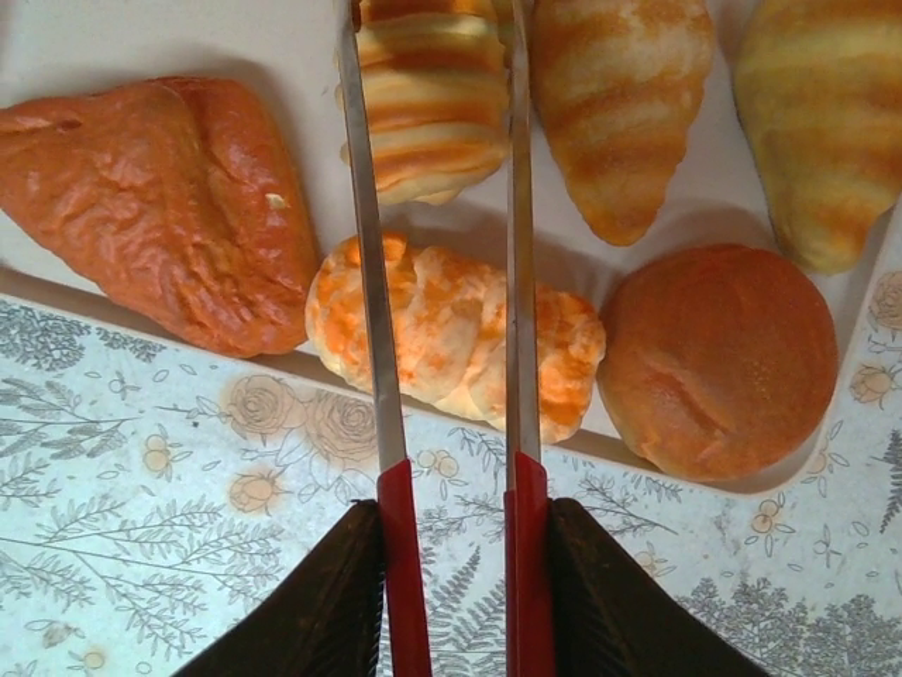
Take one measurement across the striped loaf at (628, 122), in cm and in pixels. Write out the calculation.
Real span: about 5.6 cm
Edges: (541, 122), (691, 122)
Span in pixels = 691 - 541 = 150 px
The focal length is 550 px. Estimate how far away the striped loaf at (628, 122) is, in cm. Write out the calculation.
Distance from the camera = focal length * real span / span in pixels = 550 * 5.6 / 150 = 20.5 cm
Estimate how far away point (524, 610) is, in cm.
8.3
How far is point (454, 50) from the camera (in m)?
0.191
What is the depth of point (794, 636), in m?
0.259
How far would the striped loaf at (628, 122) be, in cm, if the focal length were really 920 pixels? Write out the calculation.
Distance from the camera = focal length * real span / span in pixels = 920 * 5.6 / 150 = 34.3 cm
